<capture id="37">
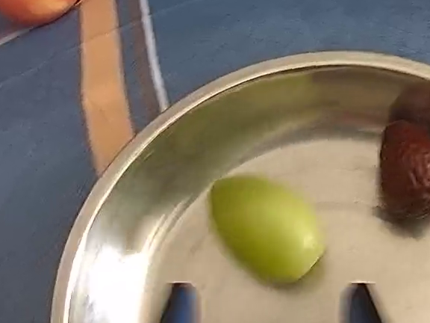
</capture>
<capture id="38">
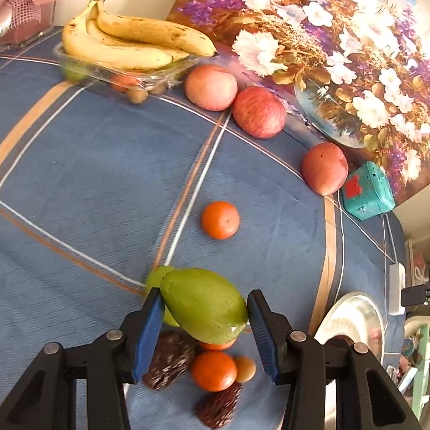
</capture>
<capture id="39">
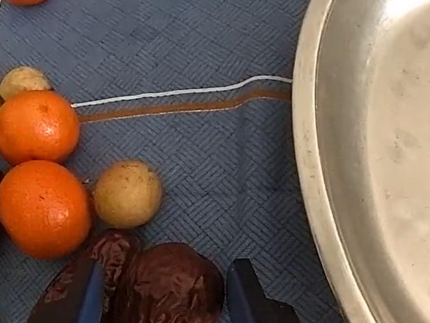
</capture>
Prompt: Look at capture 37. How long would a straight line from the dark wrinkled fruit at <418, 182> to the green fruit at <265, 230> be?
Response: Approx. 6.4 centimeters

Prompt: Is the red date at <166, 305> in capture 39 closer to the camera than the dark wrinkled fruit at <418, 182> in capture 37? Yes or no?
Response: Yes

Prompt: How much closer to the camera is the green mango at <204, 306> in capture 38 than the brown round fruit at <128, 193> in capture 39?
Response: 3.2 centimeters

